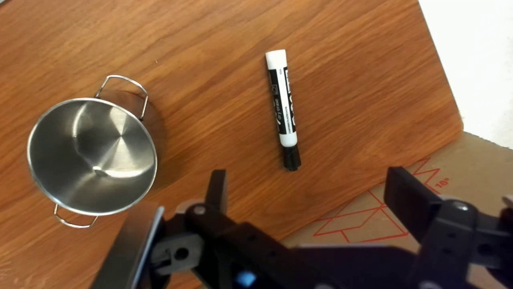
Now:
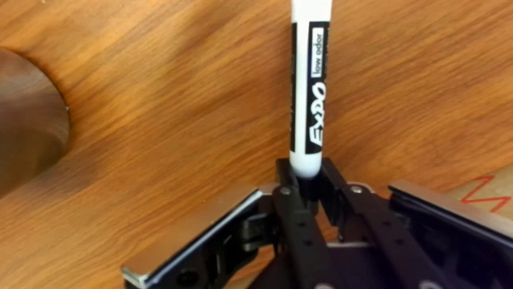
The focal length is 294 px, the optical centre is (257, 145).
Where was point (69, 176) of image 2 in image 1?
[159, 176]
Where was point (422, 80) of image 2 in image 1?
[386, 102]
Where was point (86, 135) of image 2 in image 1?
[174, 147]
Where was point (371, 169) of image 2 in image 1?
[359, 157]
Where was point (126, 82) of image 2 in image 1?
[206, 110]
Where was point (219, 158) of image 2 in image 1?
[265, 157]
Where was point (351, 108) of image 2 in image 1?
[346, 120]
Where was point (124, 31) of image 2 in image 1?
[207, 78]
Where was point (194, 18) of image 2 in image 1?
[252, 70]
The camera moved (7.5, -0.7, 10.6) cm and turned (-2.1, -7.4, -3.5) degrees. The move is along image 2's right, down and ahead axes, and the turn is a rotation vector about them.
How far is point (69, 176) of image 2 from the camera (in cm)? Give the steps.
In image 1: (159, 176)
Lens distortion: small
Without the rotation = (159, 176) rotated by (2.1, 7.4, 3.5) degrees = (199, 160)
Shift in x = 199 − 69 = 130 px
Pixels from centre = 199 − 257 = -58 px
Depth = (focal length × move right − pixels from centre × move ahead) / shift = (294 × 7.5 − (-58) × 10.6) / 130 = (2205 − (-614.8)) / 130 = 2819.8 / 130 = 21.7 cm
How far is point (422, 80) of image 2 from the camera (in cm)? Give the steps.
In image 1: (386, 102)
Lens distortion: small
Without the rotation = (386, 102) rotated by (2.1, 7.4, 3.5) degrees = (438, 97)
Shift in y = 97 − 80 = 17 px
Pixels from centre = 97 − 145 = -48 px
Depth = (focal length × move down − pixels from centre × move ahead) / shift = (294 × (-0.7) − (-48) × 10.6) / 17 = (-205.8 − (-508.8)) / 17 = 303 / 17 = 17.8 cm
